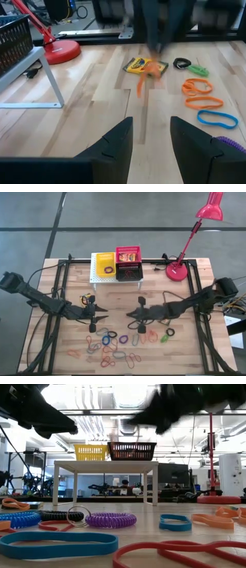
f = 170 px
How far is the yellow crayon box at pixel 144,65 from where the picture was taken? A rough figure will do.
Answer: Around 0.47 m.
